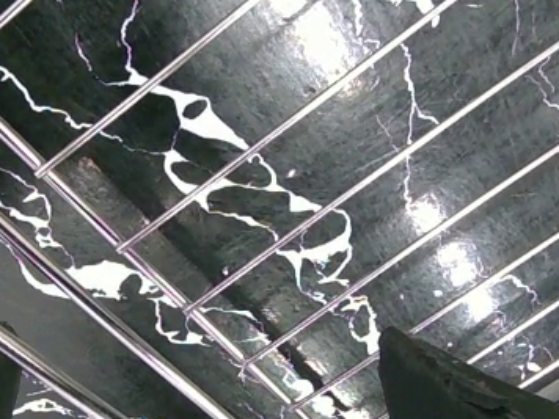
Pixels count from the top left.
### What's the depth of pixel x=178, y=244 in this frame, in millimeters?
192 mm.

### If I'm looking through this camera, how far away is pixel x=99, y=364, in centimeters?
About 20.5 cm.

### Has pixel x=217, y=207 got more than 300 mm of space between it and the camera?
no

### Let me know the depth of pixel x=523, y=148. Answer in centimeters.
Its depth is about 21.7 cm.

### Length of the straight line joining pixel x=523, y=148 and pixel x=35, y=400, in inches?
Just about 7.5 in.

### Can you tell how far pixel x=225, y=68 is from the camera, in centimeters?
I'd estimate 17.1 cm.

